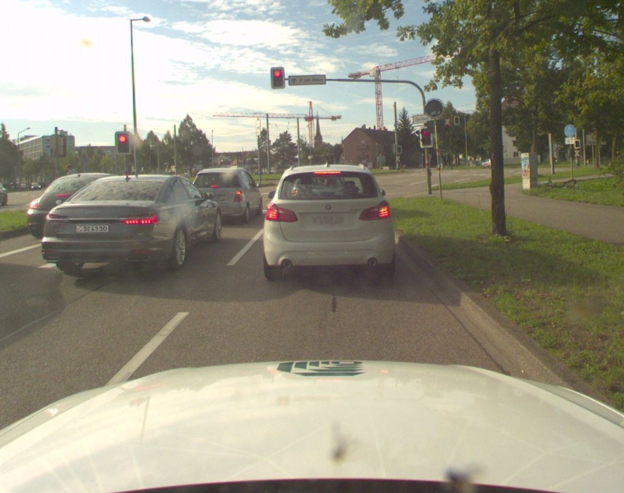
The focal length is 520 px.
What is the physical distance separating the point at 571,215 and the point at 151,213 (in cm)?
935

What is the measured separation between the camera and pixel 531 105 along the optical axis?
97.5 ft

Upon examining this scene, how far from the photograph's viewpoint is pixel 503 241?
27.5ft

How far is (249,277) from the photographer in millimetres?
6781

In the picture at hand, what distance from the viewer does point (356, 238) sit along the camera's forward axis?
6651 mm

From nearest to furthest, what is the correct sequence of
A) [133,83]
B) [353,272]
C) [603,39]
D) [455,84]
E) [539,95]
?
[353,272]
[603,39]
[455,84]
[133,83]
[539,95]

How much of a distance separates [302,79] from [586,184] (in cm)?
1319

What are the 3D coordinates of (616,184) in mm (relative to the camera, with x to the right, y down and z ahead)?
(12557, -2540, 21217)

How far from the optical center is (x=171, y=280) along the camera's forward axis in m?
7.26

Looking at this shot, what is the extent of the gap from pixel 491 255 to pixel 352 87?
17.5 m

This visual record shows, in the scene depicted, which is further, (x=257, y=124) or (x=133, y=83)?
(x=257, y=124)

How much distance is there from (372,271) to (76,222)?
4077mm

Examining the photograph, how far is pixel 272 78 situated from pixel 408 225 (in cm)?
1426

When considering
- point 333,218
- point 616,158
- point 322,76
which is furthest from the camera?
point 322,76

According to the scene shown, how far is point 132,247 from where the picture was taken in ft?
23.4

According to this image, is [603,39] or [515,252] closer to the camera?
[515,252]

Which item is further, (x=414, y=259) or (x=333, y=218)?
(x=414, y=259)

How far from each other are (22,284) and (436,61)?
27.6 ft

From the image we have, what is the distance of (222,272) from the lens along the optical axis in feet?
25.5

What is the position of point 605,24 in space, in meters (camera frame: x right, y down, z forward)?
(4.47, -3.30, 7.45)

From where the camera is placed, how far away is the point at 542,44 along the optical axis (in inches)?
397

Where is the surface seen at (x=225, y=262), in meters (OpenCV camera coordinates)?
(-1.43, 0.23, 8.74)

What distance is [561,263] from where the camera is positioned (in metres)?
6.86
